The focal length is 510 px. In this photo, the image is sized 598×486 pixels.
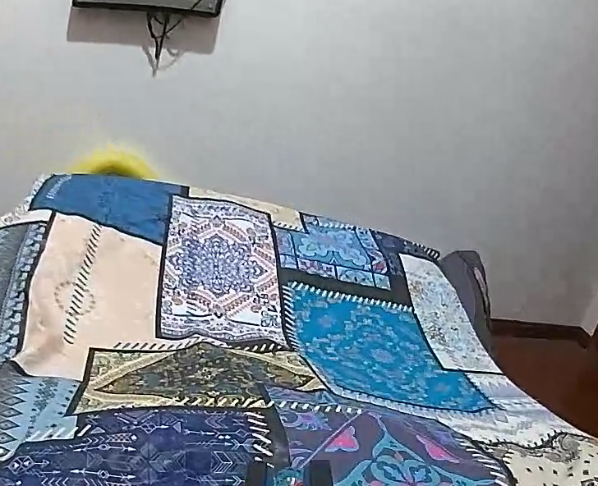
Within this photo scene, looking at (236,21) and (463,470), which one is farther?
(236,21)

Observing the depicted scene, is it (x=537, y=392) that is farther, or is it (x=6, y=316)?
(x=537, y=392)

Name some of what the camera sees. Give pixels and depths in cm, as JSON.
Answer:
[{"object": "blue patchwork cloth", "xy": [209, 331], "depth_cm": 60.4}]

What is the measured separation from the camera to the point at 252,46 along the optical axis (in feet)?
4.49

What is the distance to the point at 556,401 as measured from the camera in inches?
65.63

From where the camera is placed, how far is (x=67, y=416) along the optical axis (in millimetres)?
334

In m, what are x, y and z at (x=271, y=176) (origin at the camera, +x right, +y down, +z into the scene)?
(-0.082, -0.203, 1.532)

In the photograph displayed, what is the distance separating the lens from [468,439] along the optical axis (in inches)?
16.99

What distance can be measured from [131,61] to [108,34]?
0.11 meters

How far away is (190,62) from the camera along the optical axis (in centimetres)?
134.3

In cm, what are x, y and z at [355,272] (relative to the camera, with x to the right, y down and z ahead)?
(8.9, 4.7, 80.1)

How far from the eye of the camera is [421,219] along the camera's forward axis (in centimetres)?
172.2

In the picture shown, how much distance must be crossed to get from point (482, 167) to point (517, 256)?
1.432 feet

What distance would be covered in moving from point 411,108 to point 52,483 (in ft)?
4.94

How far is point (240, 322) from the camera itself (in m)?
0.64

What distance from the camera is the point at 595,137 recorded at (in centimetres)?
176.5

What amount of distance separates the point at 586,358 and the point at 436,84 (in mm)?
1398

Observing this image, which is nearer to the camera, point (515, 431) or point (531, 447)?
point (531, 447)
